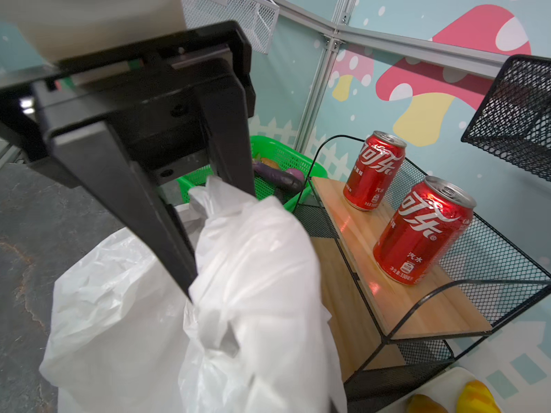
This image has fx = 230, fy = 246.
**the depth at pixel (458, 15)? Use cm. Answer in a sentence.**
That's 39.2 cm.

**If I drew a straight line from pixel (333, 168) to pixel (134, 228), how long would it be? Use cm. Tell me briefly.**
Estimated: 66.7 cm.

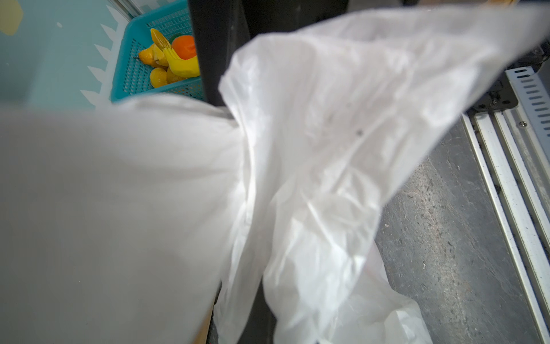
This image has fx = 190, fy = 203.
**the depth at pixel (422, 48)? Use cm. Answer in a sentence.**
That's 4.5 cm.

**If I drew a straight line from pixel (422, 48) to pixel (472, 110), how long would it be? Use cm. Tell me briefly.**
Estimated: 45.2 cm.

